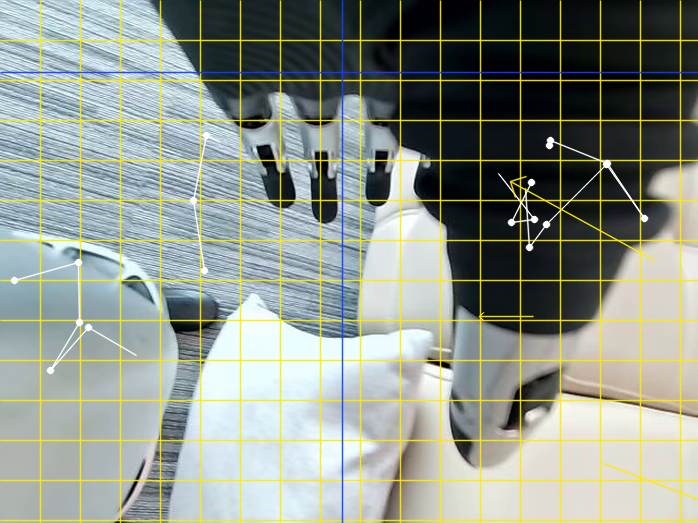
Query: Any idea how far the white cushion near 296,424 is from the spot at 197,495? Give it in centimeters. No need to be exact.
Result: 16 centimeters.
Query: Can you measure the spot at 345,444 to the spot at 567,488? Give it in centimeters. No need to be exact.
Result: 19 centimeters.
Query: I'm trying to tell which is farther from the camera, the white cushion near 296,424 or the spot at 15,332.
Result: The white cushion near 296,424.
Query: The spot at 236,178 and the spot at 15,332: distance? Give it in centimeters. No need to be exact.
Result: 49 centimeters.
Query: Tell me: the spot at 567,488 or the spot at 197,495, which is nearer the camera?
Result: The spot at 567,488.
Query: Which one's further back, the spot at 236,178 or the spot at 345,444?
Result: The spot at 236,178.
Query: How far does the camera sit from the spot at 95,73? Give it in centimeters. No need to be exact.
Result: 52 centimeters.
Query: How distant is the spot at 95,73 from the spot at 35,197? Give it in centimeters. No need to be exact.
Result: 22 centimeters.
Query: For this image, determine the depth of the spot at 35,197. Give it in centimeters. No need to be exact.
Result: 48 centimeters.
